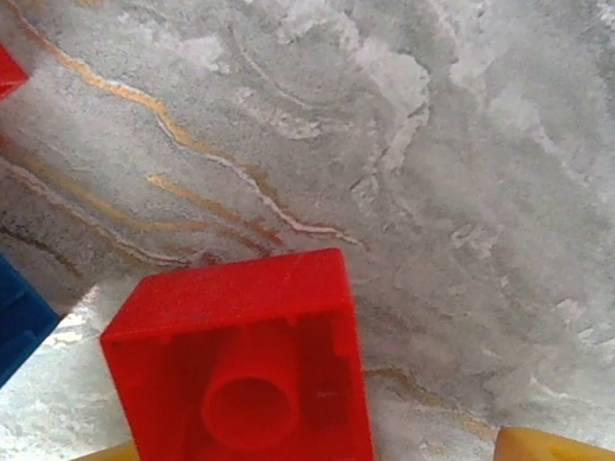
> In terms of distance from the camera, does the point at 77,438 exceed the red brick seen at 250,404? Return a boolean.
true
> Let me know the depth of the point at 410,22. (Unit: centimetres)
7.8 centimetres
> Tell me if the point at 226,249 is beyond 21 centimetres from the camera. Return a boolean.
false
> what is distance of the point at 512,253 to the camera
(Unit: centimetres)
8.9 centimetres
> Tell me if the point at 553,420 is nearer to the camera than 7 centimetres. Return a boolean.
false
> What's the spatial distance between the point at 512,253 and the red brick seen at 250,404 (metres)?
0.049 metres
